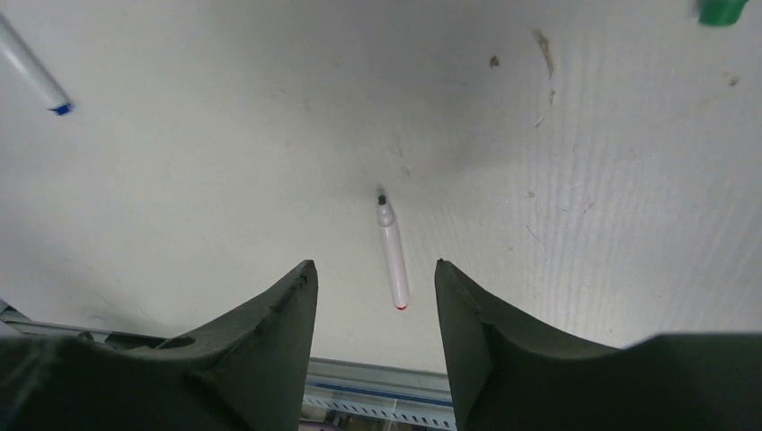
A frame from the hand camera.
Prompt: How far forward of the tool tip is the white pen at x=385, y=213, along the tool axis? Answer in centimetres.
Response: Roughly 4.4 centimetres.

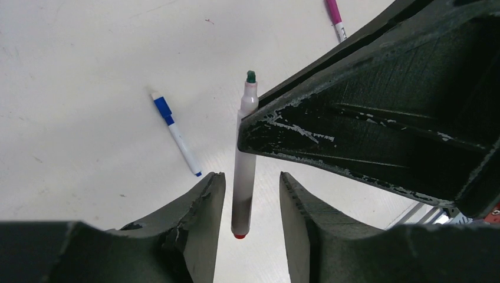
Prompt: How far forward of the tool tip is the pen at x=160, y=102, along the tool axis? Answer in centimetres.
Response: Roughly 14.2 centimetres.

